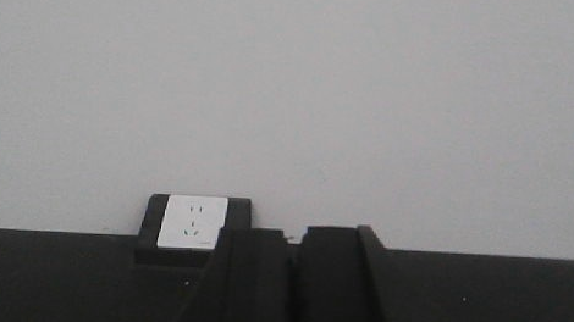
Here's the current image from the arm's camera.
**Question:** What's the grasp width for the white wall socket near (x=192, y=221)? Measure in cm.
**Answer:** 8.4 cm

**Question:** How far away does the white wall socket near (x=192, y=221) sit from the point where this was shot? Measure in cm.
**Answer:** 82.9 cm

